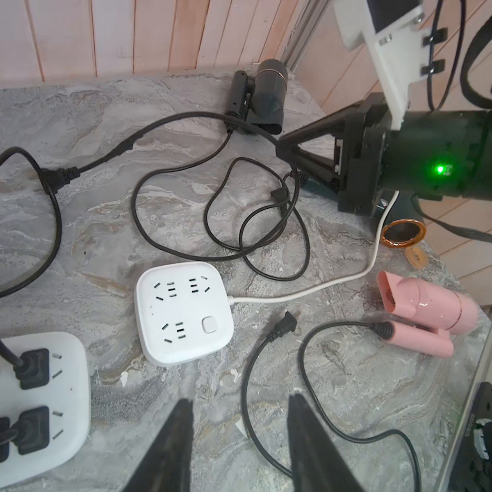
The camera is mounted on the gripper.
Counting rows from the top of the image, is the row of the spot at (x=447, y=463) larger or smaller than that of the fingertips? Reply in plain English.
The row number is larger for the spot at (x=447, y=463).
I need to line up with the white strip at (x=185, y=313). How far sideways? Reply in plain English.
Seen from the wrist camera, the white strip at (x=185, y=313) is offset from the fingertips by 5.8 cm to the left.
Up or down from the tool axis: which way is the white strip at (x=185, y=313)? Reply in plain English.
For pointing at the white strip at (x=185, y=313), the required vertical shift in the gripper's frame is down.
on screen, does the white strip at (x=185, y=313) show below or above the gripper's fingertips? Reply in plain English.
The white strip at (x=185, y=313) appears above the gripper's fingertips in the camera image.
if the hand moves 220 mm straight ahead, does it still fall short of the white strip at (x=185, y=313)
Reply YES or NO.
NO
